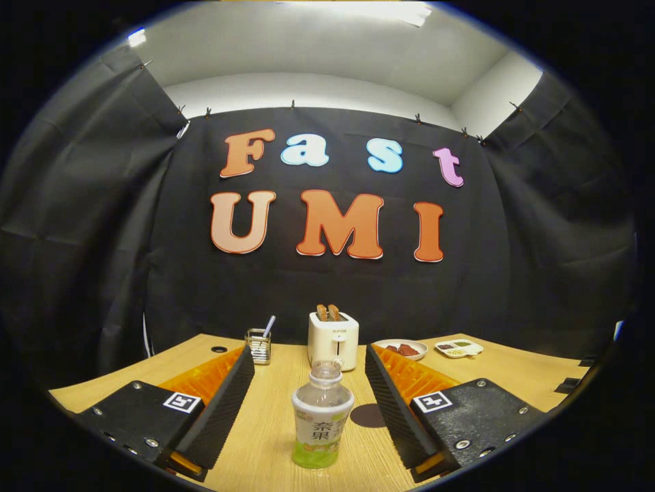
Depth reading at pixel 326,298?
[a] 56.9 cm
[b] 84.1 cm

[b]

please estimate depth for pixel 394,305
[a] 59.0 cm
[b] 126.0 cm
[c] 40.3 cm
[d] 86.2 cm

[d]

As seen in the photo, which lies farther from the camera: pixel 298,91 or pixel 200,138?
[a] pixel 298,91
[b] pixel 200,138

[a]

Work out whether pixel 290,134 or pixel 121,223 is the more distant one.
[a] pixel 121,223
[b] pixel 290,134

[b]

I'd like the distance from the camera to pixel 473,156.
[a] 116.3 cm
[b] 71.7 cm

[a]

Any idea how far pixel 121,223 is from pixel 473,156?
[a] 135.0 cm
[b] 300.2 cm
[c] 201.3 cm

[c]

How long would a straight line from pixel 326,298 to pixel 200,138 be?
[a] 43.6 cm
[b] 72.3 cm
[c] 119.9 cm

[c]

